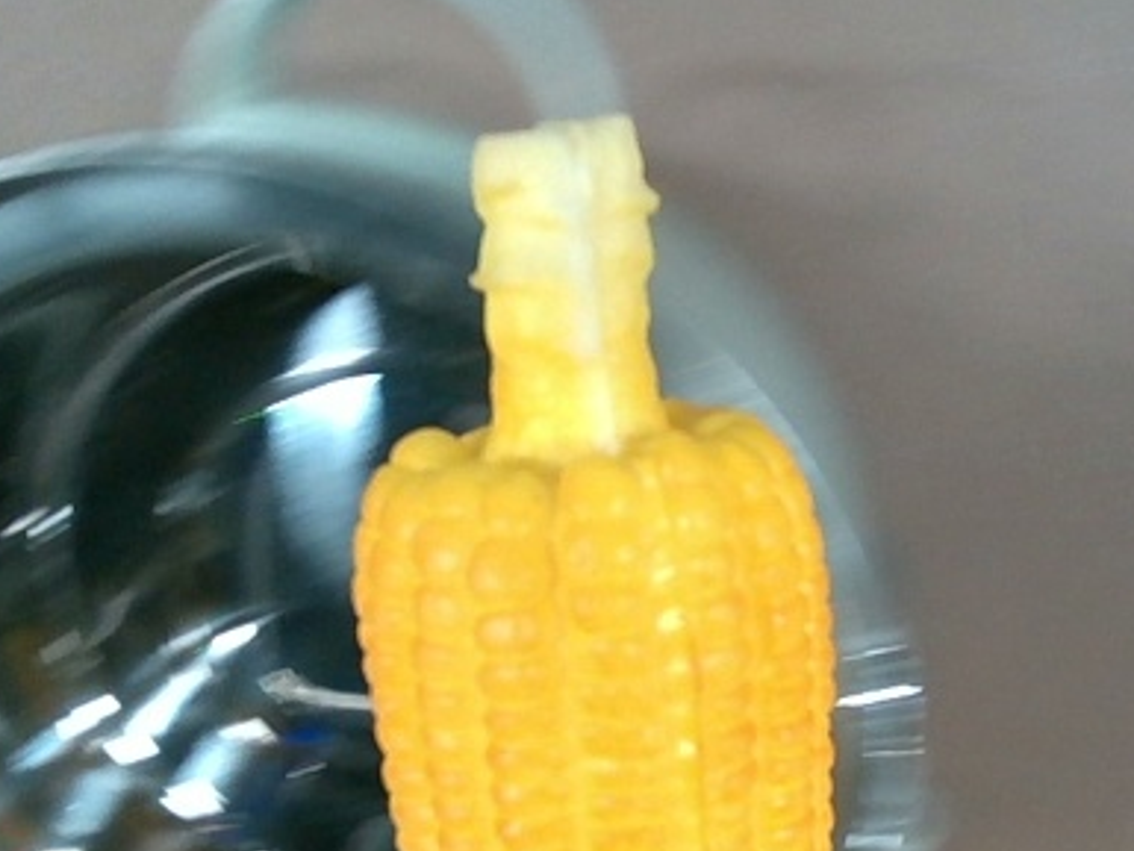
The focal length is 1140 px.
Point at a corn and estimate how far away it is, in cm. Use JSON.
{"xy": [596, 622], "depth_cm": 11.0}
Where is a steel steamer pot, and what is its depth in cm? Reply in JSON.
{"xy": [92, 396], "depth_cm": 28.4}
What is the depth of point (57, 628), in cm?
29.4
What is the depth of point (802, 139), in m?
0.303
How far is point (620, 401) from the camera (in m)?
0.120
